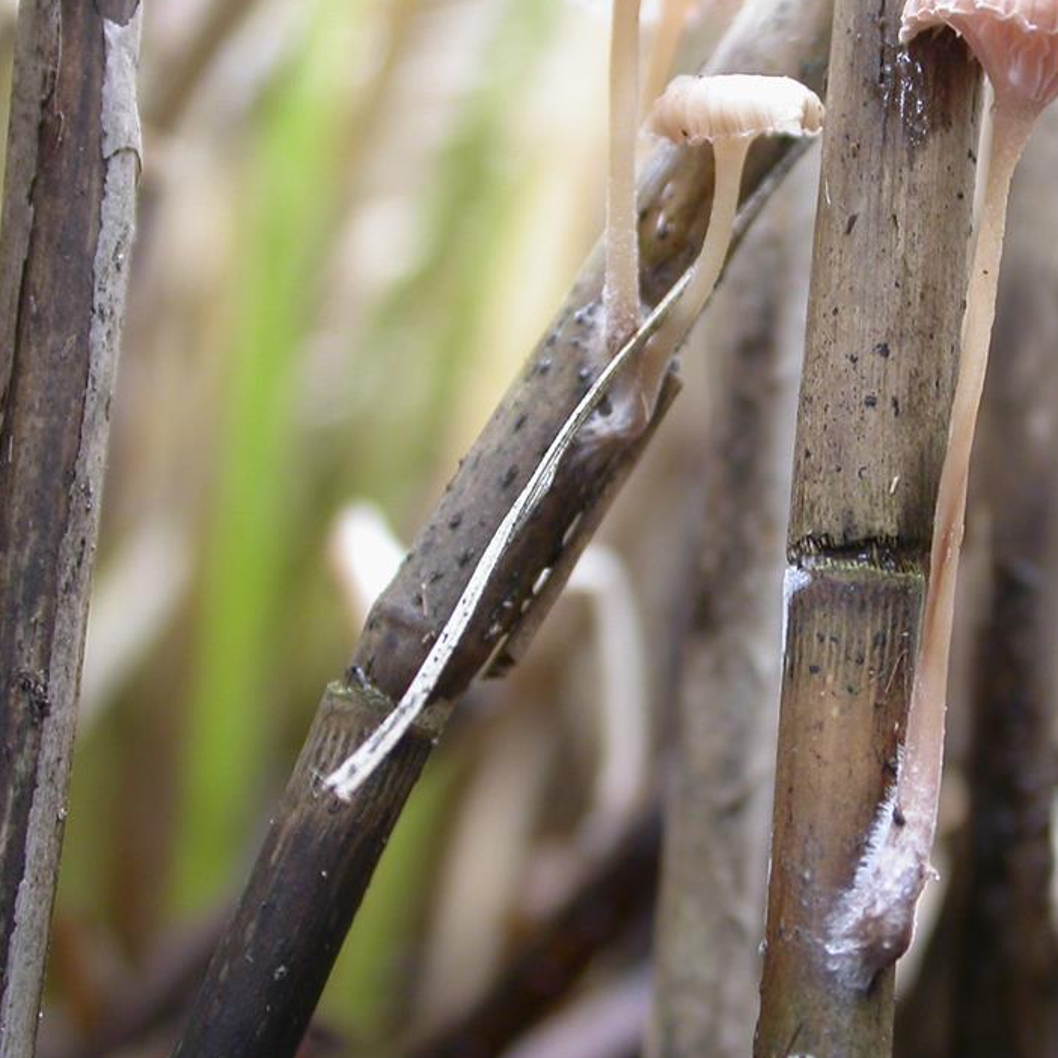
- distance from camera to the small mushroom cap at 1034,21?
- Somewhere near 8.3 centimeters.
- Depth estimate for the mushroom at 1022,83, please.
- Estimated at 8.7 centimeters.
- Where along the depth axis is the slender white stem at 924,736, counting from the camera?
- About 8.6 centimeters.
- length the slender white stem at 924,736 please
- Roughly 3.3 centimeters at its longest.
